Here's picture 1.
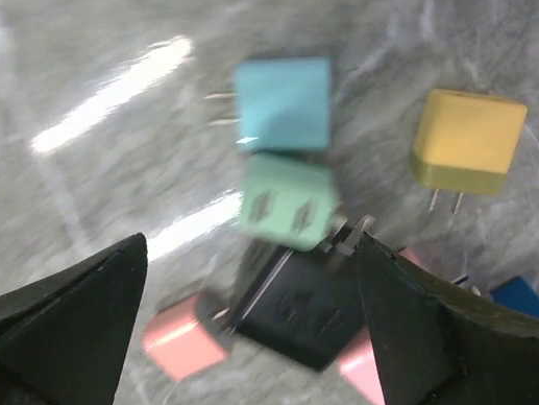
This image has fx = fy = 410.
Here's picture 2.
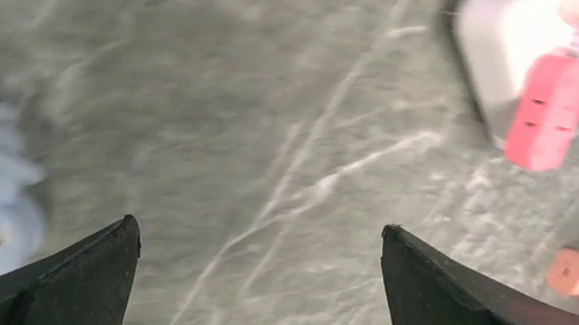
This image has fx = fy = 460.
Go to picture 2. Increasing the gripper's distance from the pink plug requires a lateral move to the left.
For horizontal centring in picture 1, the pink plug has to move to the right.
